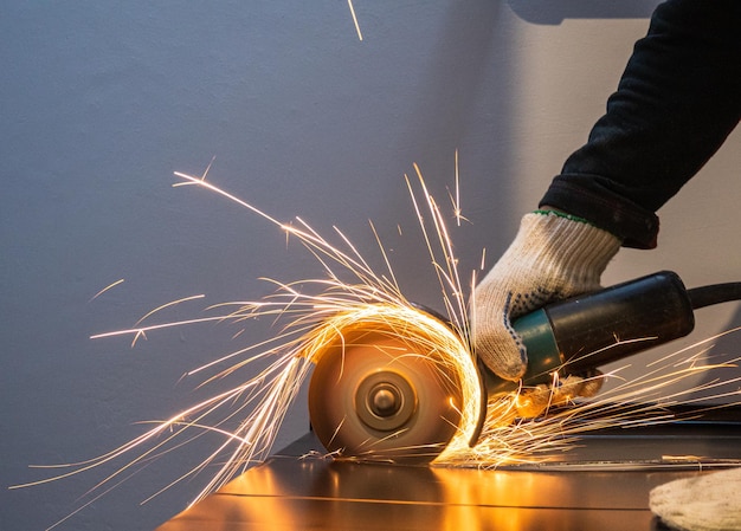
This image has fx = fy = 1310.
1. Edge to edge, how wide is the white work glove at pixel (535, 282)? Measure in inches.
It's about 5.2 inches across.
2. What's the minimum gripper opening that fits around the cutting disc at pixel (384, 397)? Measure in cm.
Something like 12.2 centimeters.
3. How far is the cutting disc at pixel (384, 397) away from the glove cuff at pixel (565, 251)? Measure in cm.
19.3 centimeters
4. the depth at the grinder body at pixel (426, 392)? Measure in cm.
The grinder body at pixel (426, 392) sits about 103.2 centimeters away.
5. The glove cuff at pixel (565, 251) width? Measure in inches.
The glove cuff at pixel (565, 251): about 3.1 inches.
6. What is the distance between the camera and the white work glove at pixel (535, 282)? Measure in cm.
The camera is 107.2 centimeters from the white work glove at pixel (535, 282).
